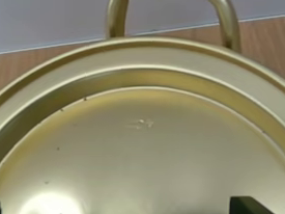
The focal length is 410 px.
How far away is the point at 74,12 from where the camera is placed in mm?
224

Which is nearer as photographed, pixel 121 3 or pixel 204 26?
pixel 121 3

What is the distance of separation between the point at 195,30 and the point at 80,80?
10.2 centimetres

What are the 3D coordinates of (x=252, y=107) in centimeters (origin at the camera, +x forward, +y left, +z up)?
(14.4, -4.0, 0.0)

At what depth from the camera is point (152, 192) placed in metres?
0.145

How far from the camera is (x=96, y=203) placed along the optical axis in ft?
0.480

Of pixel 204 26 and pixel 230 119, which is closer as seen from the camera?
pixel 230 119

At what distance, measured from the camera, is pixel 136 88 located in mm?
159

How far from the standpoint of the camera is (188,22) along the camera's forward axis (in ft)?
0.768

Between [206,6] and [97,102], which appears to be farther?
[206,6]

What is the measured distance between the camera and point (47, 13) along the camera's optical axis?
8.81 inches

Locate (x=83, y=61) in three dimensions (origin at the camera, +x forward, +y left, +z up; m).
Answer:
(0.162, 0.023, 0.018)

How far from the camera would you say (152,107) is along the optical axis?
15.6 centimetres

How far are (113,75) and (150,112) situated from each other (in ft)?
0.067

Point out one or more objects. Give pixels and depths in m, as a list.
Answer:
- gold lid [163,139]: 0.152 m

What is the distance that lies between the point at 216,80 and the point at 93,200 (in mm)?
63

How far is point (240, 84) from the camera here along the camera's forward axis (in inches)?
5.75
